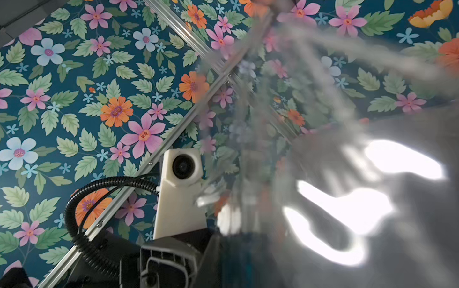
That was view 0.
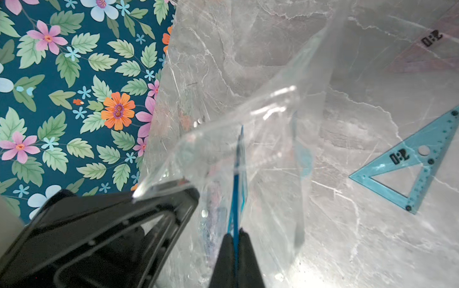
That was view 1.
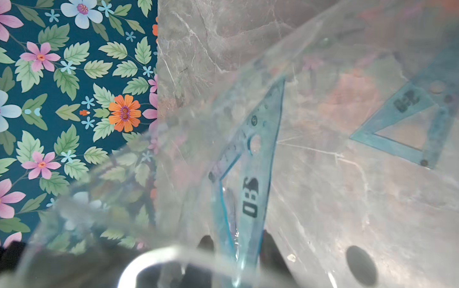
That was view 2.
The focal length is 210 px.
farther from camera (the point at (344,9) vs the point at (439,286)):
The point at (344,9)
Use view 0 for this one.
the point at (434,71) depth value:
41cm
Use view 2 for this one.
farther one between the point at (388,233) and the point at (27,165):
The point at (27,165)
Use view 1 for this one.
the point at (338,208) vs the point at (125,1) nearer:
The point at (338,208)
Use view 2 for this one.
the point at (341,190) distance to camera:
23cm
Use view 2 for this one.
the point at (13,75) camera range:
49cm
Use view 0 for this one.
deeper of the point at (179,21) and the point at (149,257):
The point at (179,21)
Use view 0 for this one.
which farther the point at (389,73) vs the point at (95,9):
The point at (95,9)
